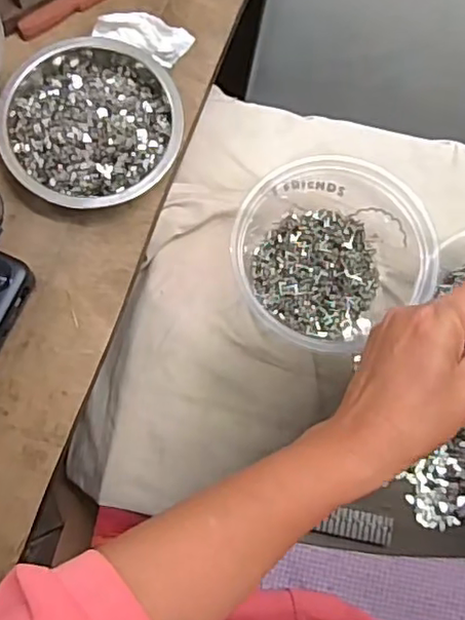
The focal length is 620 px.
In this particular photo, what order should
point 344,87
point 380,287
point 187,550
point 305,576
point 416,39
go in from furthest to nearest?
point 344,87 > point 416,39 > point 380,287 > point 305,576 > point 187,550

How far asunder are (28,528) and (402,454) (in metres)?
0.235

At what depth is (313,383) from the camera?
44.0 centimetres

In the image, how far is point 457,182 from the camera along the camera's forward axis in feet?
1.661

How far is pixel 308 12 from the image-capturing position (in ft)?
2.224

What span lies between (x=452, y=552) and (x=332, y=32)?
0.540 meters

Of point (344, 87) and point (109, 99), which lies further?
point (344, 87)

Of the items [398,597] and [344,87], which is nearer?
[398,597]

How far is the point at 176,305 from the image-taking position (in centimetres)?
45.0

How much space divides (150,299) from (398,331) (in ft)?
0.650

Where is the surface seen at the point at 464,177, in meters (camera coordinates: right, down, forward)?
(0.182, -0.104, 0.507)

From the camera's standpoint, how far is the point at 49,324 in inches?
16.12

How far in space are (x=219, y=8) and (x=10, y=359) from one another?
307 millimetres

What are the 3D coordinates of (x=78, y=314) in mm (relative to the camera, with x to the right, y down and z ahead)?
(-106, 4, 414)

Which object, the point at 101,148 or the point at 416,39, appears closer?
the point at 101,148

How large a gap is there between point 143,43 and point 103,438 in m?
0.288

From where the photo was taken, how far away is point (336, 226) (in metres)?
0.466

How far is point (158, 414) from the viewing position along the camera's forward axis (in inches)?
16.80

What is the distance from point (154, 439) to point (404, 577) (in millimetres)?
192

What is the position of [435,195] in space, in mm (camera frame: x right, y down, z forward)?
(160, -89, 507)

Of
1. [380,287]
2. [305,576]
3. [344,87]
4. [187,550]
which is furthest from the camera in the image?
[344,87]

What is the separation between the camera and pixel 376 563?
16.39 inches

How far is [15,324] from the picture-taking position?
405mm
